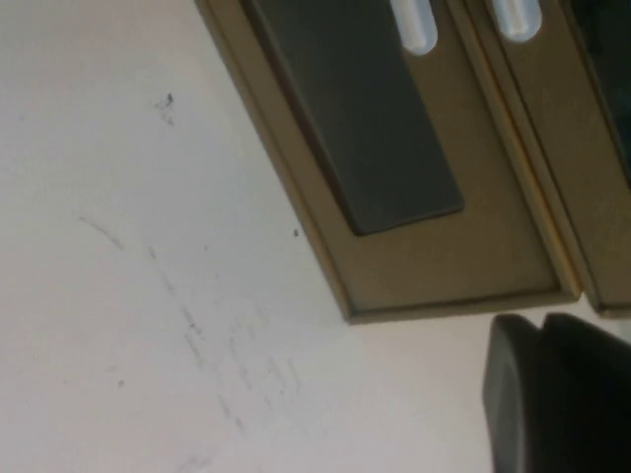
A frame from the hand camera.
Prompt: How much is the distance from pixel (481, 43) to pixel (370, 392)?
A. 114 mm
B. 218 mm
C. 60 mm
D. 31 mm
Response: B

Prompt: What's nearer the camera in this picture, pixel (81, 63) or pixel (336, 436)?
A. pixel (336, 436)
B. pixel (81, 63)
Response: B

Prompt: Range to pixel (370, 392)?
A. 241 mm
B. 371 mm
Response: B

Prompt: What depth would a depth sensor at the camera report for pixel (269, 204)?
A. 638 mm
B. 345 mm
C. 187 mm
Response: B

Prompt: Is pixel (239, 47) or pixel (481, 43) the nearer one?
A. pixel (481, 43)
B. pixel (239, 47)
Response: A

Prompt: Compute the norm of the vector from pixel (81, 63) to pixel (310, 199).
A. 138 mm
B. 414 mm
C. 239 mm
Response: A

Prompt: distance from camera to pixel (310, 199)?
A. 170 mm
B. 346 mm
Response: B

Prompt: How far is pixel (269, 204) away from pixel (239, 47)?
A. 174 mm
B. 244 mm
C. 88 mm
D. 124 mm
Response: C

